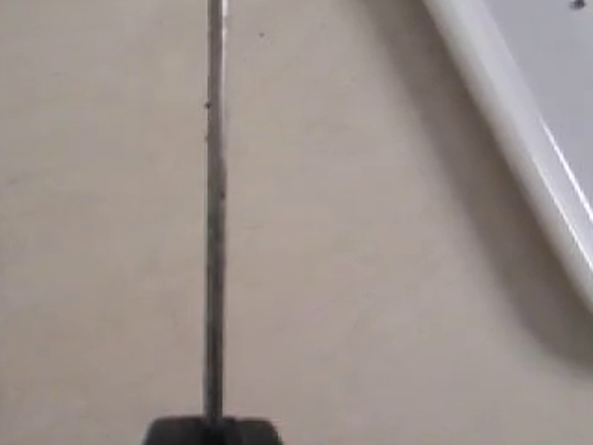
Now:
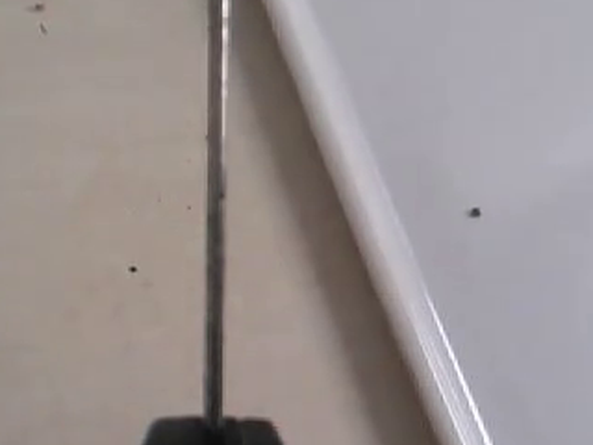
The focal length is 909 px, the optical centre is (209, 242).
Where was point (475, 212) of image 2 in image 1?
[579, 2]
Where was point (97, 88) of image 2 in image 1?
out of view
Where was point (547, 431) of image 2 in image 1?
out of view
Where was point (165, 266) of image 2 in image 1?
[242, 97]
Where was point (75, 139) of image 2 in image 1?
out of view
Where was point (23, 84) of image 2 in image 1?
out of view
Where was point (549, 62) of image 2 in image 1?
out of view
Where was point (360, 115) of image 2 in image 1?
out of view
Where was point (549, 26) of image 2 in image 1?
out of view
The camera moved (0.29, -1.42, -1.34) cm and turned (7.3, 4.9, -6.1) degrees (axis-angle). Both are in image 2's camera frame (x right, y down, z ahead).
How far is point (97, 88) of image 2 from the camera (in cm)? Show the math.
Same point in image 1: out of view, so can't triangulate
Estimated depth ≈ 27.8 cm
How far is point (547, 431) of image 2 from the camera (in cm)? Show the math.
Same point in image 1: out of view, so can't triangulate
Estimated depth ≈ 27.0 cm
